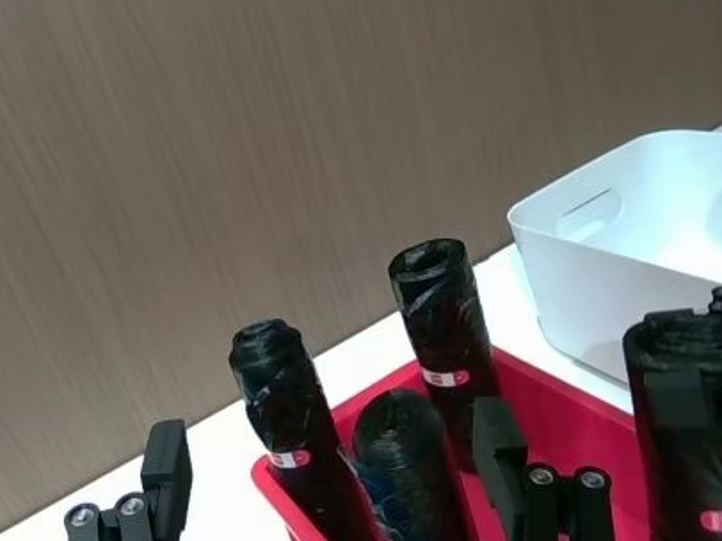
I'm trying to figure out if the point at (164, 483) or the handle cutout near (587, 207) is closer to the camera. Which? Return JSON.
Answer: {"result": "point at (164, 483)"}
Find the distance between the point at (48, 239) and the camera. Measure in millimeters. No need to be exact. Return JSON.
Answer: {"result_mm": 505}
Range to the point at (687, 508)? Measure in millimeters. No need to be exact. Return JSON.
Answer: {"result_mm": 294}
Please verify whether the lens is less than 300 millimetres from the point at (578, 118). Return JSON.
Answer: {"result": false}
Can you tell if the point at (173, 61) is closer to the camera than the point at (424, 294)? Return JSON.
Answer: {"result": false}
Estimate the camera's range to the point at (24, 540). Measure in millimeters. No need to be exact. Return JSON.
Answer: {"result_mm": 529}
